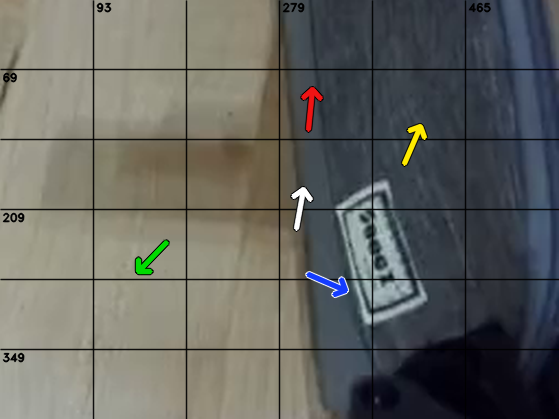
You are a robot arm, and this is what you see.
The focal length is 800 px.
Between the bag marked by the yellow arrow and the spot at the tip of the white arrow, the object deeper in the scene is the spot at the tip of the white arrow.
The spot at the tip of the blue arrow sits 24.2 cm from the camera.
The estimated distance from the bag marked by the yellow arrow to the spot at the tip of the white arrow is 6.3 cm.
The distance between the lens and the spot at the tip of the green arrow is 26.9 cm.
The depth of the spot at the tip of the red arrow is 27.1 cm.
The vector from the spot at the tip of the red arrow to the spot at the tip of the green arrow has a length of 8.4 cm.
